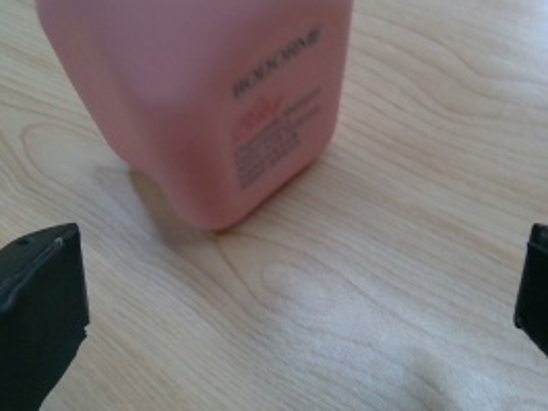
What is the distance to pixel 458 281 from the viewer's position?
141mm

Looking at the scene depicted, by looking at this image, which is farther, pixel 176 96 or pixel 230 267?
pixel 230 267

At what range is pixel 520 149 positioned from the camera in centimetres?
16.7

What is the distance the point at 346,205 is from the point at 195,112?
7.3 centimetres

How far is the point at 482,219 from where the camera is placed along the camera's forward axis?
0.152 metres

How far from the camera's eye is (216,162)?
0.118m

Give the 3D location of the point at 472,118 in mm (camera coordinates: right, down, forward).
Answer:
(76, -33, 175)

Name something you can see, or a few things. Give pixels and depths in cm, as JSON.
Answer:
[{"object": "bottle", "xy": [205, 79], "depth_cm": 9.9}]

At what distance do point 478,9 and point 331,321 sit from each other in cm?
16.5

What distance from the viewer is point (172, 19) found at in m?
0.093

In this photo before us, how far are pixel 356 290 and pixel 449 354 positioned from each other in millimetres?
32

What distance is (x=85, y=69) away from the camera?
0.115m

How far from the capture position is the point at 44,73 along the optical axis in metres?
0.202

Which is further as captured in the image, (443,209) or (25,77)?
(25,77)

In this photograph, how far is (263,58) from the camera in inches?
4.16

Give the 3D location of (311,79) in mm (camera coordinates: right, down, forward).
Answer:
(10, -35, 125)

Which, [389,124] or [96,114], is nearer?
[96,114]

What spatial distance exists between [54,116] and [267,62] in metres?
0.121
